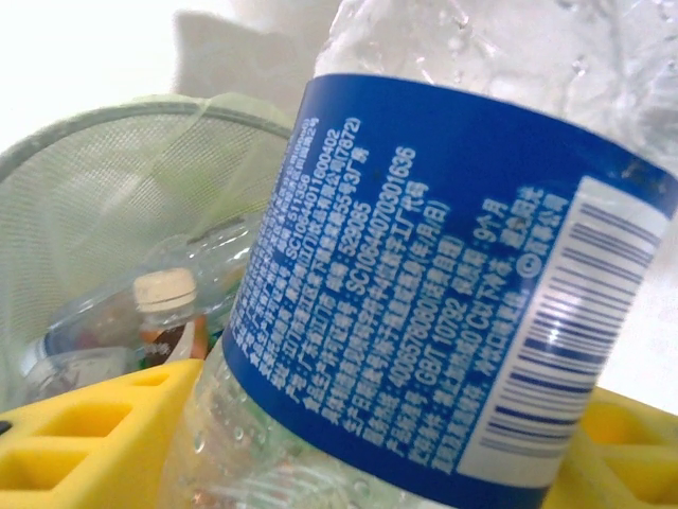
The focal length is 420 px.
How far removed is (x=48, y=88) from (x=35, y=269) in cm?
21.5

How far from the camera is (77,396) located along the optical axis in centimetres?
7.3

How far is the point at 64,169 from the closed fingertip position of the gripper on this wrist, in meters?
0.202

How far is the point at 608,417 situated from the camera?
0.069 m

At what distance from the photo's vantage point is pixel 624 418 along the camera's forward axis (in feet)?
0.220

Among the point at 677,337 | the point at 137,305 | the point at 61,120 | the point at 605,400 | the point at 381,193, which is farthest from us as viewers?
the point at 677,337

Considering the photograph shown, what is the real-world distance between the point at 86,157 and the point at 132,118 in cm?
3.4

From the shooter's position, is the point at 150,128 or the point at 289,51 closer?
the point at 150,128

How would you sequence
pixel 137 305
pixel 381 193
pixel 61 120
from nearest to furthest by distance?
pixel 381 193, pixel 61 120, pixel 137 305

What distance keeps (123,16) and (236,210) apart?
6.82 inches

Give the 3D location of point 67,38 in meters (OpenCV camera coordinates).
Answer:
(-0.215, -0.170, 0.326)

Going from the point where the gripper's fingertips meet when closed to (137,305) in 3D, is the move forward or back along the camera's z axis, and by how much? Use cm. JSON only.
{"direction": "forward", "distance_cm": 13.9}

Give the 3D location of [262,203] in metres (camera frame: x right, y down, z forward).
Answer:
(-0.060, -0.039, 0.330)

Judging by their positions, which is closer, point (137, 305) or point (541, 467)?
point (541, 467)

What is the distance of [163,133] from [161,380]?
214 mm

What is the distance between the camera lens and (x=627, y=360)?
0.622m

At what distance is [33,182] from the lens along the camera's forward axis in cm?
20.0

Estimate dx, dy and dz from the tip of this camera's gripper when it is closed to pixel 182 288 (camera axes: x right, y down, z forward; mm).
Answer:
(-90, -9, 142)

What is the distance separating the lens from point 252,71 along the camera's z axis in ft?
1.255

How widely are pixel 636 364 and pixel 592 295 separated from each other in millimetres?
719

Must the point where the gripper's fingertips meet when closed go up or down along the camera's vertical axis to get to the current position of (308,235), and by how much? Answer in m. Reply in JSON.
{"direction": "up", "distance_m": 0.032}

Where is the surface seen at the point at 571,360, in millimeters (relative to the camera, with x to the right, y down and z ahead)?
(27, 13, 48)

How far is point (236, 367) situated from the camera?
0.061 m

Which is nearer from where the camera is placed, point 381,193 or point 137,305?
point 381,193

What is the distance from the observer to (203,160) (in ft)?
0.950

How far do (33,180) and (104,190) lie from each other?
56 mm

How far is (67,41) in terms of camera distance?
32.8cm
